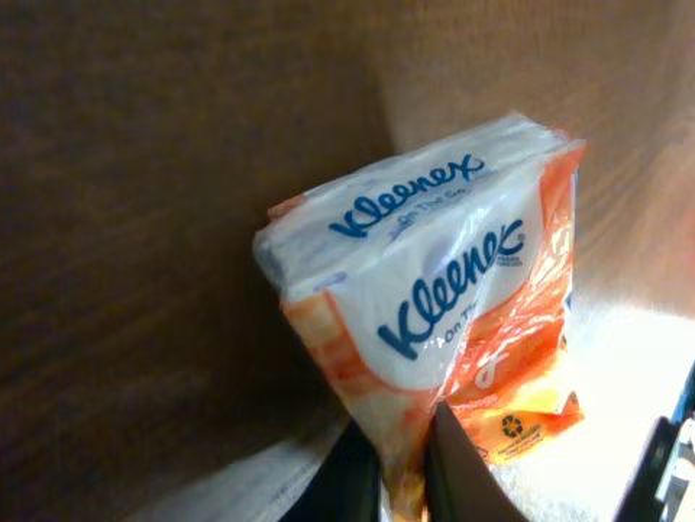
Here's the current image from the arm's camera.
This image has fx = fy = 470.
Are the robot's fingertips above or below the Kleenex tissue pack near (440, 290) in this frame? below
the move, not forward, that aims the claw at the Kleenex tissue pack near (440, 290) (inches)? right 0.3; up 1.3
